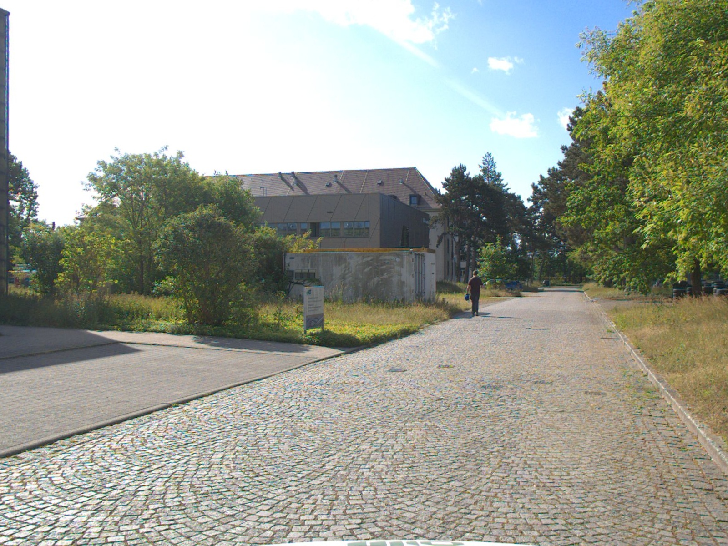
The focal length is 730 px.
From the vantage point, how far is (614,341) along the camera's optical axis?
18.3m

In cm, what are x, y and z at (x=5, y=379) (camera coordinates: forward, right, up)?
(1018, -496, -140)

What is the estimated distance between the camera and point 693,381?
9.66 m

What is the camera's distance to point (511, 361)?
13.8m

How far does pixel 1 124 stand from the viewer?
85.4 feet

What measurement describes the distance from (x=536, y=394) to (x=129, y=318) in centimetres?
1311

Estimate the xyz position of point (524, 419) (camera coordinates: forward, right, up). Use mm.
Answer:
(7943, 1736, -1513)

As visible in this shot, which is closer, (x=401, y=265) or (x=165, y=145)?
(x=401, y=265)

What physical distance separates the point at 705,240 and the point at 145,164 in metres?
31.0

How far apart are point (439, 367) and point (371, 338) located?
5229 millimetres

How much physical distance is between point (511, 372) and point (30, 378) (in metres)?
7.33

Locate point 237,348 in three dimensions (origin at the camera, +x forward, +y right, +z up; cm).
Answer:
(1511, -261, -147)

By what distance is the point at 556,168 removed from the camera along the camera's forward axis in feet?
195

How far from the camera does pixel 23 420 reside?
7.55 m

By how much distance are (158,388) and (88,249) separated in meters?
12.3

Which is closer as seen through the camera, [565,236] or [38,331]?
[38,331]

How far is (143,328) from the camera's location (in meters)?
18.2

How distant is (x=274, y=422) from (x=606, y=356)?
9.18 metres

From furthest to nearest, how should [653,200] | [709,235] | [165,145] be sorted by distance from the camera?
[165,145] → [709,235] → [653,200]

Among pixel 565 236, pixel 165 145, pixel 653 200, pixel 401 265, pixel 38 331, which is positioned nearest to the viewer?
pixel 653 200

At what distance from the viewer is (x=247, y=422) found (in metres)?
7.72

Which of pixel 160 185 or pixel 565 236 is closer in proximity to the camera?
pixel 160 185

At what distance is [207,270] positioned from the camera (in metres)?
19.0
